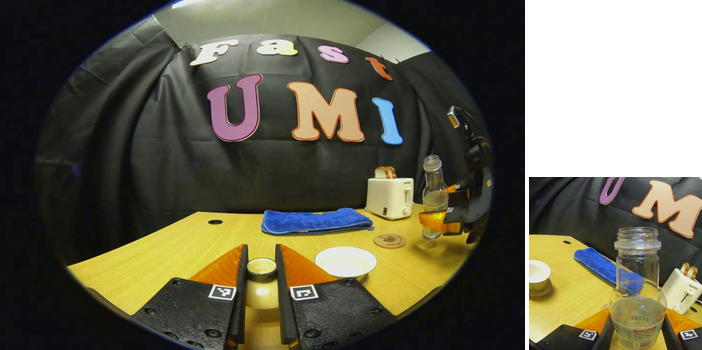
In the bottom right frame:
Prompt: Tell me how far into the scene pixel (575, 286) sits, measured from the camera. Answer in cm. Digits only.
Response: 30.0

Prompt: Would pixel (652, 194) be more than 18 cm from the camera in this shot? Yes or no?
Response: yes

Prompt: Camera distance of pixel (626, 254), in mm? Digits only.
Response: 86

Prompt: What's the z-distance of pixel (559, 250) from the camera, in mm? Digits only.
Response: 513

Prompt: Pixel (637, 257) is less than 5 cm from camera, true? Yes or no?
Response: no

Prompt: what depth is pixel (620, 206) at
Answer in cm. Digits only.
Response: 53.1

